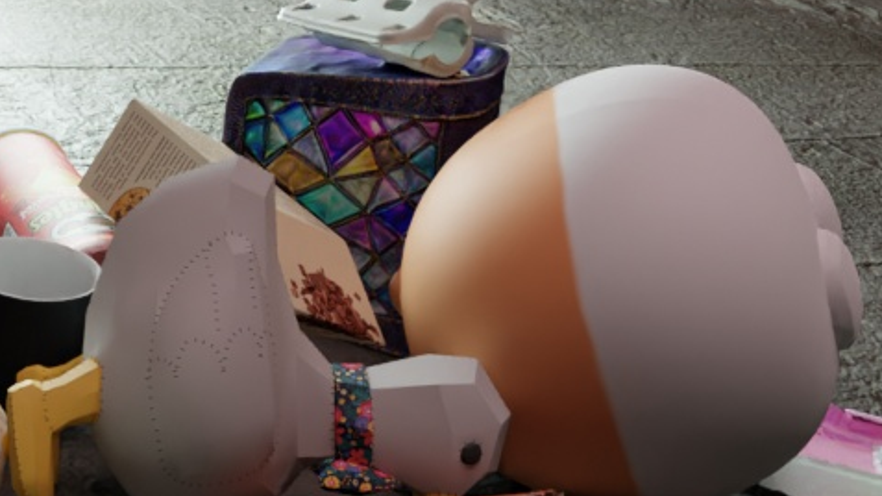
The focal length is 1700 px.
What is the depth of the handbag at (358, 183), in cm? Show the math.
Endpoints: (392, 63), (392, 350)
True size ~ 20.3 cm
Size in the image = 350 - 63 = 287 px
Distance = focal length * true size / size in the image = 1700 * 20.3 / 287 = 120.2 cm
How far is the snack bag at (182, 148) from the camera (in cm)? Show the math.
Endpoints: (79, 179), (384, 336)
True size ~ 21.6 cm
Size in the image = sqrt((384 - 79)**2 + (336 - 179)**2) = 343 px
Distance = focal length * true size / size in the image = 1700 * 21.6 / 343 = 107.1 cm
